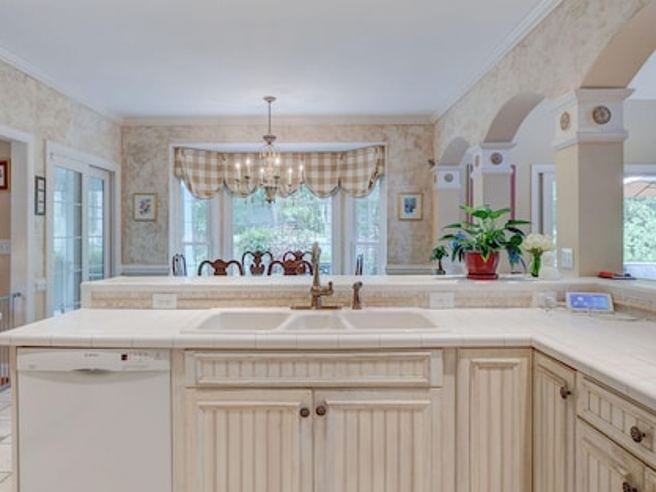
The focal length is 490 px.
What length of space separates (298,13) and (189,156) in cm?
331

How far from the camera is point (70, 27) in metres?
3.14

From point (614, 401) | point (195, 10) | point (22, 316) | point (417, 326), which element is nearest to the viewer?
point (614, 401)

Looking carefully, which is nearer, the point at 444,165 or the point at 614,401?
the point at 614,401

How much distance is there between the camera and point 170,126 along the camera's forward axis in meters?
5.71

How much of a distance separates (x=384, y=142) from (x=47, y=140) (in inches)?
136

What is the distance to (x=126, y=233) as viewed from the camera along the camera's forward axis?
5704mm

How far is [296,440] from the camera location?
1.76m

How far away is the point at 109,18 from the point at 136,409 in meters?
2.45

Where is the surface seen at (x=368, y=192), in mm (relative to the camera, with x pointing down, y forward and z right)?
(-653, 5977, 496)

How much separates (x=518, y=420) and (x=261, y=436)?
933mm

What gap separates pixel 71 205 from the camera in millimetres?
4691

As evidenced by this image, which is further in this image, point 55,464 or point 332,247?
point 332,247

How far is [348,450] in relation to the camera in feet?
5.84

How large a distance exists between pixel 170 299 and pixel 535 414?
5.43 feet

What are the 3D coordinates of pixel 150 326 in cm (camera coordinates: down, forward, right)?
(32, 196, -72)

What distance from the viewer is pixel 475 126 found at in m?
4.19

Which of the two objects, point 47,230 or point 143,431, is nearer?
point 143,431

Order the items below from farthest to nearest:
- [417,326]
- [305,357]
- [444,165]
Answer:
1. [444,165]
2. [417,326]
3. [305,357]

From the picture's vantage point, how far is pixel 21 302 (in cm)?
378

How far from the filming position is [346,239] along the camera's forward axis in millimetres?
6272

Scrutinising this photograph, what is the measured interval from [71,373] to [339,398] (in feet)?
3.18

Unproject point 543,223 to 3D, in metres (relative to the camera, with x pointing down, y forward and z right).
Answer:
(-0.26, 5.73, 2.49)
